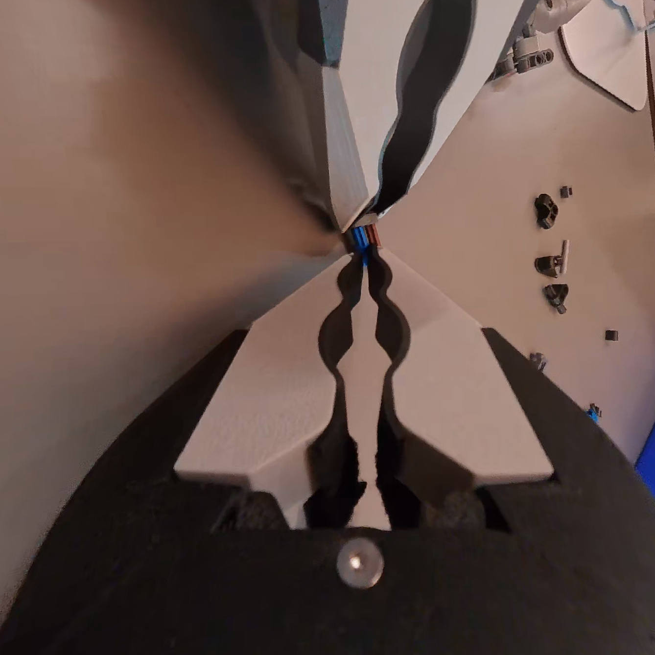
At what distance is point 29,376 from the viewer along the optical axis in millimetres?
104

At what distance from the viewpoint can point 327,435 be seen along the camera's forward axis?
0.238 feet

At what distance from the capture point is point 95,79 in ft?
0.347

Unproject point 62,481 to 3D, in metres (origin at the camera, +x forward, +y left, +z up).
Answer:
(0.109, 0.065, -0.037)

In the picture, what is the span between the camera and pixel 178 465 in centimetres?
7.0

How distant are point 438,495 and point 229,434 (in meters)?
0.039

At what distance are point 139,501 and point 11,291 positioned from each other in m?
0.068

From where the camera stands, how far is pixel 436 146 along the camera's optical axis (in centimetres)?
12.7

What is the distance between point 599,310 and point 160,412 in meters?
0.314

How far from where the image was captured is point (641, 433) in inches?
12.93

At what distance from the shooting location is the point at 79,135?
105mm

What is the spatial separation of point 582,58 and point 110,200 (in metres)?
0.322

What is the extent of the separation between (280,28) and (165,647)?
145 mm

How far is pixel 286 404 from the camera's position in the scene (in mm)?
78

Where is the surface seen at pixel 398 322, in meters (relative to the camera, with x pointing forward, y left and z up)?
(0.097, -0.018, 0.002)

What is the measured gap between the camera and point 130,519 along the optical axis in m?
0.063

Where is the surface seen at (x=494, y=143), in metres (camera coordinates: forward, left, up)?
(0.202, -0.094, 0.103)

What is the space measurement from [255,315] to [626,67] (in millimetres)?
391
